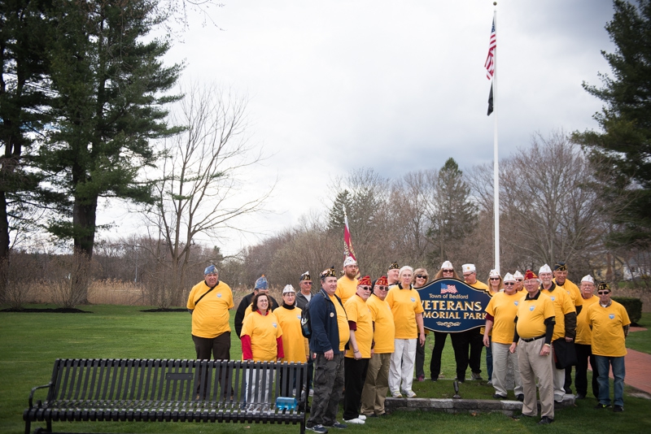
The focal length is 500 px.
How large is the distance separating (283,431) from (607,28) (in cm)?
1774

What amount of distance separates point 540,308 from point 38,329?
1500 cm

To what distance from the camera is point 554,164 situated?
97.5 feet

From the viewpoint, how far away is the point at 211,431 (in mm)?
6074

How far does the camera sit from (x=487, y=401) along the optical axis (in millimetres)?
7359

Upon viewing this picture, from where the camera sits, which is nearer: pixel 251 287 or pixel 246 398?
pixel 246 398

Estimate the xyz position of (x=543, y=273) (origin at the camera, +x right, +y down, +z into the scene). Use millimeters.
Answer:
(3346, 869, 7707)

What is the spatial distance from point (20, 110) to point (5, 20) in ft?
16.0

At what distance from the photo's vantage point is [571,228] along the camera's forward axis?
98.4 ft

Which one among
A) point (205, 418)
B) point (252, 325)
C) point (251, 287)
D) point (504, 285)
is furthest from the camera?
point (251, 287)

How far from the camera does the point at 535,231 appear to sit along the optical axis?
3017 centimetres

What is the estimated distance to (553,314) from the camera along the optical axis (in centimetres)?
689

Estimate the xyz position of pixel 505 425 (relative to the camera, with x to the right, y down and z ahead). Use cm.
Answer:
(240, 278, 669)

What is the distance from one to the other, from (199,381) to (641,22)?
17.3 m

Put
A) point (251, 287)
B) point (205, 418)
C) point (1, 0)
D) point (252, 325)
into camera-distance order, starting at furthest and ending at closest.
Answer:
point (251, 287) > point (1, 0) > point (252, 325) > point (205, 418)

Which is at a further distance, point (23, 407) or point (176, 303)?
point (176, 303)

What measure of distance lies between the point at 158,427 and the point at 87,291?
71.0 feet

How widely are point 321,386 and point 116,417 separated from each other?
2.30 meters

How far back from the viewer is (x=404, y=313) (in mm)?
7980

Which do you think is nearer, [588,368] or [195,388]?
[195,388]

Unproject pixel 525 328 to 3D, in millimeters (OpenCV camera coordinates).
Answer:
(2803, 1570, 7035)

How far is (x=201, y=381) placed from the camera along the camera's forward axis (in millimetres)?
5414

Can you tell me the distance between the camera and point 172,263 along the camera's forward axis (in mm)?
31906
